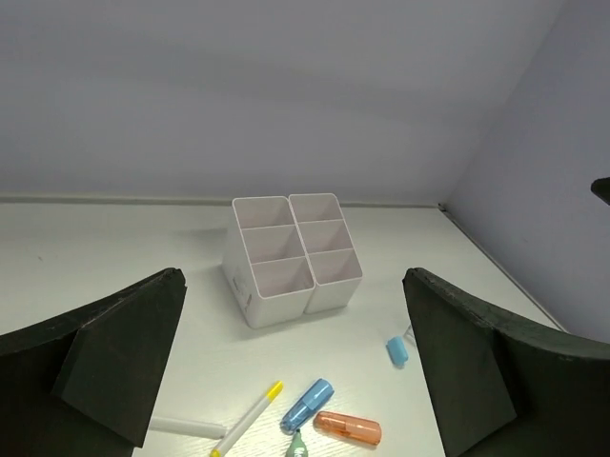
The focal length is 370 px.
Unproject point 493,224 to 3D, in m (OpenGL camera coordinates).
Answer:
(0.483, 0.025, -0.965)

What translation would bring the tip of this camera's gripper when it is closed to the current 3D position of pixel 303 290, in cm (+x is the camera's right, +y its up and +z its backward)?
(0.0, -6.7, -39.3)

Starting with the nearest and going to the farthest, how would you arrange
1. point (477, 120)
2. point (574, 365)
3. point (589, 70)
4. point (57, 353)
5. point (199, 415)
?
1. point (574, 365)
2. point (57, 353)
3. point (199, 415)
4. point (589, 70)
5. point (477, 120)

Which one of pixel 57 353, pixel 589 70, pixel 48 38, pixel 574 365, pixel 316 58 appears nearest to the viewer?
pixel 574 365

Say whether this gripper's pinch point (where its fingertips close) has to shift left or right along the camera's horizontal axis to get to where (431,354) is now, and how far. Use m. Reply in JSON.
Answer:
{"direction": "right", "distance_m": 0.046}

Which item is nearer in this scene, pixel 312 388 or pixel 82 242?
pixel 312 388

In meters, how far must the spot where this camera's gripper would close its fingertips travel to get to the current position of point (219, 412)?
0.365

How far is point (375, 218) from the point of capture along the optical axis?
2.961 feet

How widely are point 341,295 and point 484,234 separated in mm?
573

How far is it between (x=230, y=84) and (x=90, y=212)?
1.082ft

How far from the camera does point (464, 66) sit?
80.9 centimetres

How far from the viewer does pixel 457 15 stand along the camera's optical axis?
0.725 metres

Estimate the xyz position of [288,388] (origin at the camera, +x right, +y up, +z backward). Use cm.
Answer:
(-2.6, -20.5, -49.0)

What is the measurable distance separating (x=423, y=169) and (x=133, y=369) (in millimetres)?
962

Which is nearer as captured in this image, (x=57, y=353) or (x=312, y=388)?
(x=57, y=353)

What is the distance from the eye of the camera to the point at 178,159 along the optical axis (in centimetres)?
70.9

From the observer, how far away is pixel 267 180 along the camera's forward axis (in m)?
0.816

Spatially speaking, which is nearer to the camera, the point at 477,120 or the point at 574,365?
the point at 574,365

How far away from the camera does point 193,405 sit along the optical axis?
0.438 metres

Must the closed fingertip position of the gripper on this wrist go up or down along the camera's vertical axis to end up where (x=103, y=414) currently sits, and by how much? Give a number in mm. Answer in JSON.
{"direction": "down", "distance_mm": 30}

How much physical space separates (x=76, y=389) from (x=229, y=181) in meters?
0.723

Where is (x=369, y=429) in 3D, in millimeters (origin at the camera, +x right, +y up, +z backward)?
(77, -246, -464)

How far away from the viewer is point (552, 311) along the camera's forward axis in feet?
2.746

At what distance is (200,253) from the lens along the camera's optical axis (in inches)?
25.19

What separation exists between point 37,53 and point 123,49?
11.3 centimetres

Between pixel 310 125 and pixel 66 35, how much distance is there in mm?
429

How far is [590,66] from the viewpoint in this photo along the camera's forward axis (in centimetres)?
75.3
